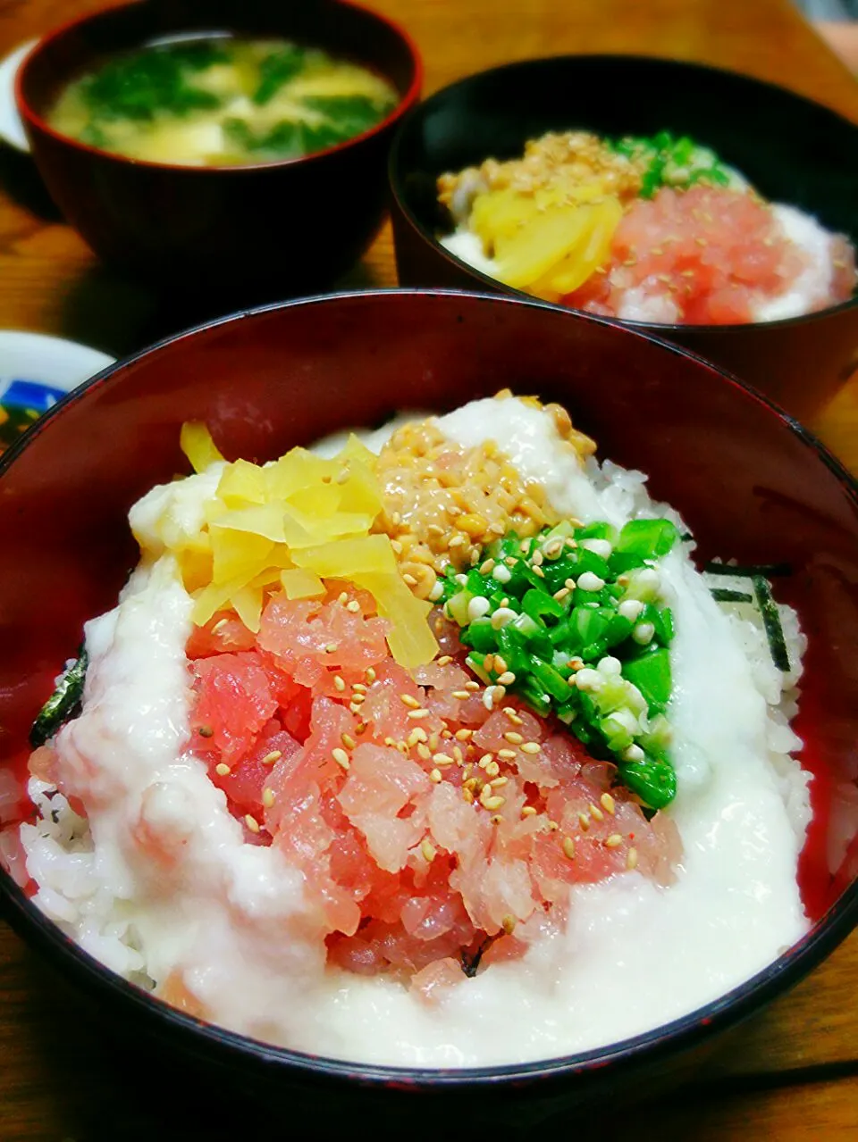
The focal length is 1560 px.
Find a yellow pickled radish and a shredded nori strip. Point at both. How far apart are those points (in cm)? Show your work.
Yellow pickled radish: pixel (294, 538), depth ≈ 25.4 cm
Shredded nori strip: pixel (61, 701), depth ≈ 26.4 cm
Gap in the image plane ≈ 4.9 cm
Depth gap = 26.4 - 25.4 = 1.0 cm
Straight-line distance = √(gap in the image plane² + depth gap²) = √(4.9² + 1.0²) = 5.0 cm
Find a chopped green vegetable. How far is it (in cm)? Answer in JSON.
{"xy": [579, 637], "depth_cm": 25.3}
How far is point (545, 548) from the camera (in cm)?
26.3
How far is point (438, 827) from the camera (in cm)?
23.2
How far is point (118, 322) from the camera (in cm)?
37.3
